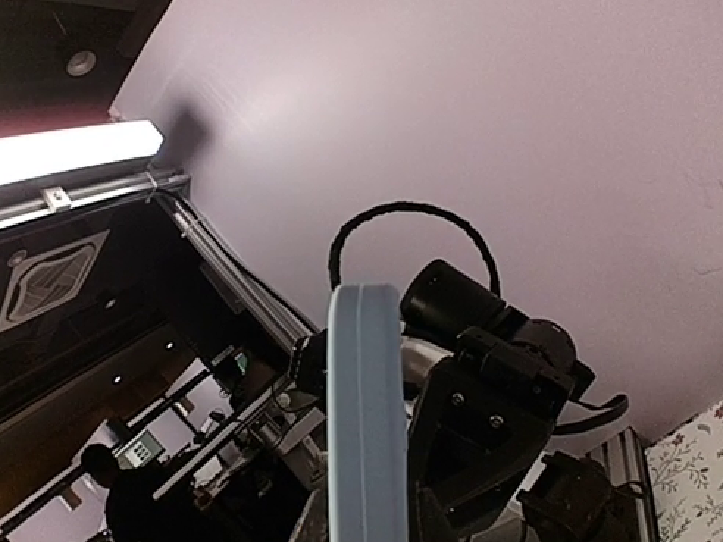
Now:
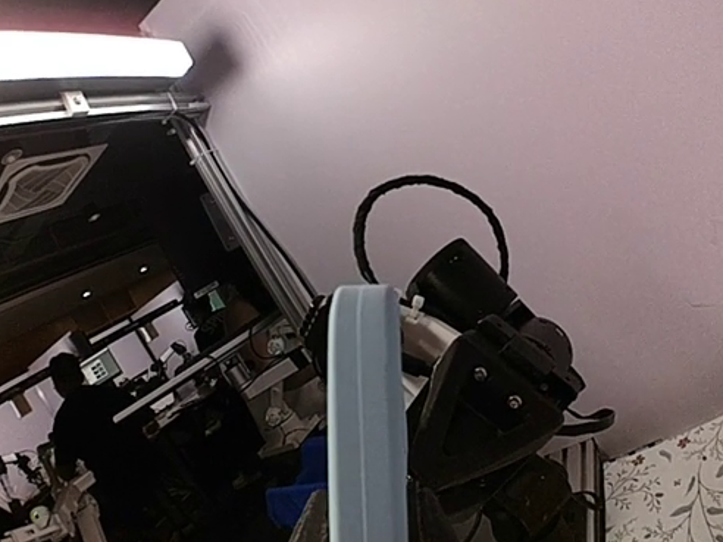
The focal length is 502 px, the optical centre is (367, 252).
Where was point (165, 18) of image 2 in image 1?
[131, 99]
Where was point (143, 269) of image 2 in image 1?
[169, 345]
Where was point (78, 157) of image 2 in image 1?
[83, 247]
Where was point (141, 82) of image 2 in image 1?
[117, 167]
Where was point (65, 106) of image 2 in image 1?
[47, 203]
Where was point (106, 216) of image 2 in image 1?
[122, 300]
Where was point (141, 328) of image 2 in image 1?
[176, 403]
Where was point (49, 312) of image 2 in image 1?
[83, 403]
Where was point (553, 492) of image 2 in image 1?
[592, 490]
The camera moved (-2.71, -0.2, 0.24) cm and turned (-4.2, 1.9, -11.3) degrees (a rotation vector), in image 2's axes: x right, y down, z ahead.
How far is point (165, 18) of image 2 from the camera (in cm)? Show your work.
Match in image 1: (131, 99)
Lens distortion: too large to triangulate
Estimated depth ≈ 71.9 cm
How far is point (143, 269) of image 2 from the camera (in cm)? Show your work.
Match in image 1: (169, 345)
Lens distortion: too large to triangulate
Estimated depth ≈ 498.5 cm
